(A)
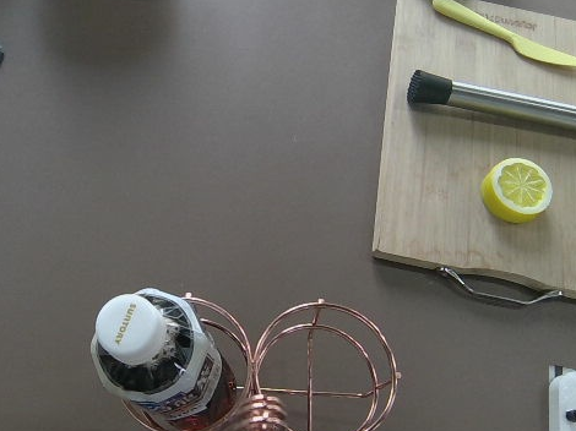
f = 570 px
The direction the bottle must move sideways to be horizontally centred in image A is right.
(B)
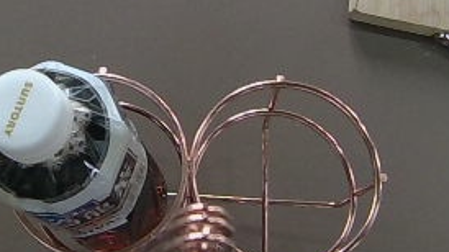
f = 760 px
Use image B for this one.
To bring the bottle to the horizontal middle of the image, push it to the right.
